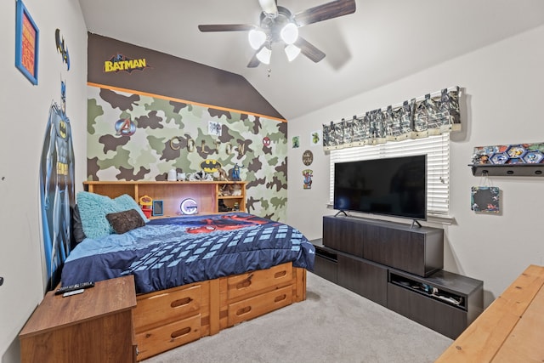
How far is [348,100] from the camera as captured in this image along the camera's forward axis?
3.49 metres

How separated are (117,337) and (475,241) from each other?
2896 millimetres

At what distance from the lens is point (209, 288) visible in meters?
1.97

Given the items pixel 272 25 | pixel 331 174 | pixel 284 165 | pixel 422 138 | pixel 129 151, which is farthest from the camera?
pixel 284 165

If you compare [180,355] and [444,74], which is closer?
[180,355]

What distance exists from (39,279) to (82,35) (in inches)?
107

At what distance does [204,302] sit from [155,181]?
6.29ft

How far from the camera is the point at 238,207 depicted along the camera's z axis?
403cm

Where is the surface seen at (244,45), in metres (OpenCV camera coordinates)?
(-0.37, -1.84, 3.27)

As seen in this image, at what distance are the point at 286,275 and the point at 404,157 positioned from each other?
5.74 feet

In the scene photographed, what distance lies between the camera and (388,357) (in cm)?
177

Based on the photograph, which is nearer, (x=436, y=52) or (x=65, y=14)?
(x=65, y=14)

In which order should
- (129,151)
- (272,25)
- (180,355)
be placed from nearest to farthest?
(180,355) → (272,25) → (129,151)

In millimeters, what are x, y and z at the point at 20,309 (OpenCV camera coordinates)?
(-1080, 548, 1038)

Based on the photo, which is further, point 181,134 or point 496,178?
point 181,134

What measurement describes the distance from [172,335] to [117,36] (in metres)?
3.50

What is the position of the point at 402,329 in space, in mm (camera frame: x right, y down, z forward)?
(1140, 1292, 2109)

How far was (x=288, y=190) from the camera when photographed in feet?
15.3

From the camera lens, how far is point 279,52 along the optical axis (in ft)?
10.7

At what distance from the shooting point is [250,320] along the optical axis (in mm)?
2193

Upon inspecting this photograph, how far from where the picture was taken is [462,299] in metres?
1.98

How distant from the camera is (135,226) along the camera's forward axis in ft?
7.59

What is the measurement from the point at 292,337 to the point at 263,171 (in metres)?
2.84
